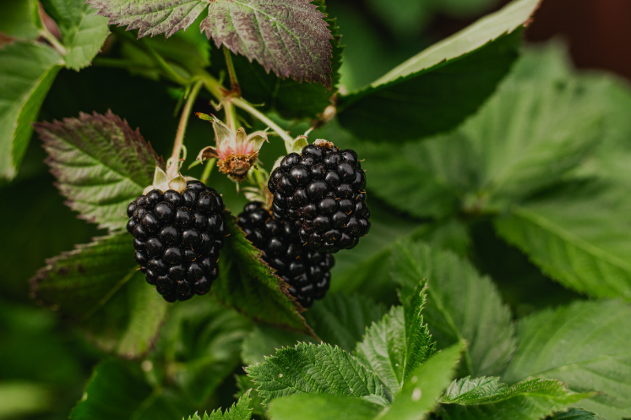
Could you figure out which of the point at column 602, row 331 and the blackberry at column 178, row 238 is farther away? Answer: point at column 602, row 331
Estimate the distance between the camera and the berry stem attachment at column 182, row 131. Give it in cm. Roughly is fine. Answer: 13
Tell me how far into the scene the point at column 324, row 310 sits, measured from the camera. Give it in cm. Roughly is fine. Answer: 15
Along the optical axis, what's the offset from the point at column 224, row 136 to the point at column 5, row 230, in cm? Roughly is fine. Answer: 7
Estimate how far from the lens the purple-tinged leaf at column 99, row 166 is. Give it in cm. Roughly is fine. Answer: 14
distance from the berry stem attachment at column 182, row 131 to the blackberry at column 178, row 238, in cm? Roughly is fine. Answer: 3
